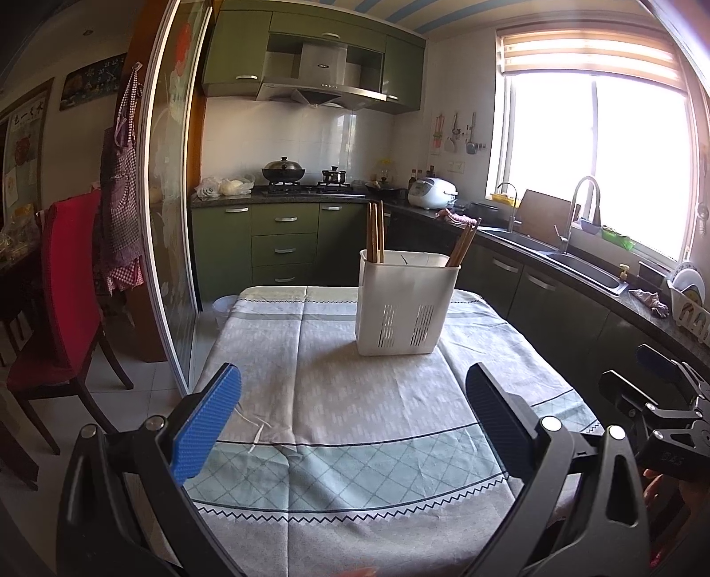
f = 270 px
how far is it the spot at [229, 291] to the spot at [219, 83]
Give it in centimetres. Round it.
150
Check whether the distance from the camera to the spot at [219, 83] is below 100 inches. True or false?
True
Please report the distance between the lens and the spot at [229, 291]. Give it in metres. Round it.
1.80
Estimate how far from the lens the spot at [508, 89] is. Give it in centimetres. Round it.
130
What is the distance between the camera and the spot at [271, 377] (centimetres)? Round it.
36
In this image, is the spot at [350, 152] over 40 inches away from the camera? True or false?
True
